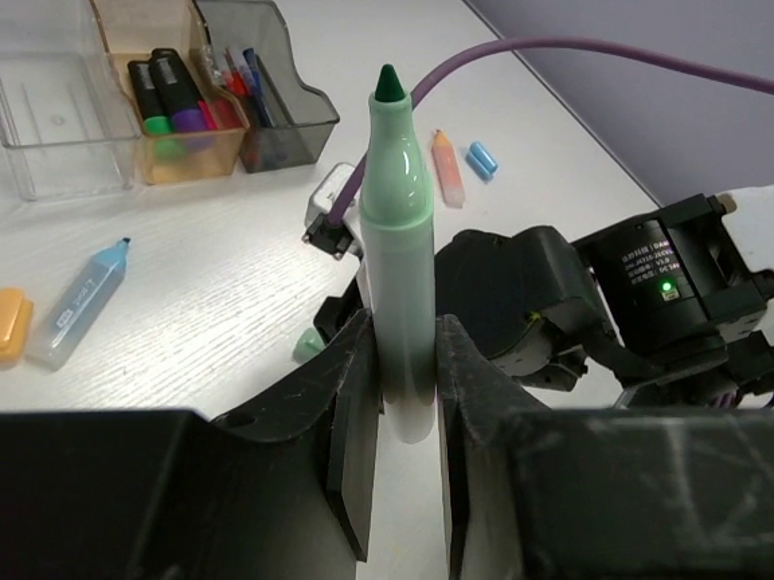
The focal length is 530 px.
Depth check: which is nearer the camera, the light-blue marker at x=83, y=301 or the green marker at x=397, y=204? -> green marker
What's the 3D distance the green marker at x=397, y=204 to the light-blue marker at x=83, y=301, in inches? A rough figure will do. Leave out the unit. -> 14
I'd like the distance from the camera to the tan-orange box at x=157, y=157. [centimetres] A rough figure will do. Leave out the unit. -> 40
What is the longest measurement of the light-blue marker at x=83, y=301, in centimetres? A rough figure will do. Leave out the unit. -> 10
